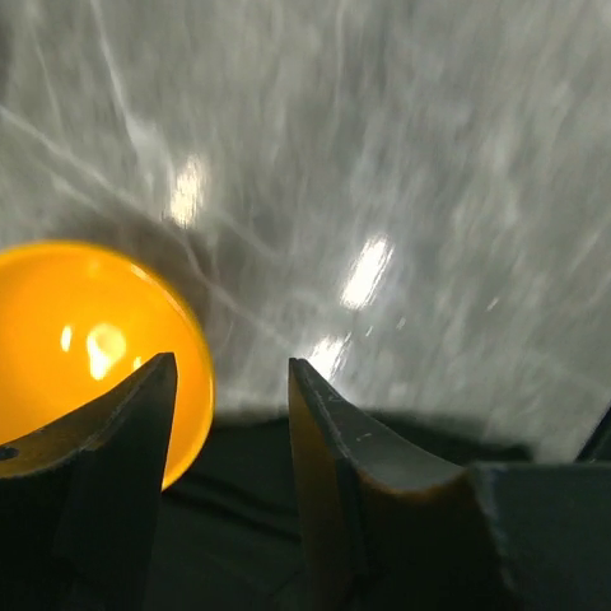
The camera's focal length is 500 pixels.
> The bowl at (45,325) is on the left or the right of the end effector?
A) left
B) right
A)
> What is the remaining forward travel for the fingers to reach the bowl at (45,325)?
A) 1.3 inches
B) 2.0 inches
B)
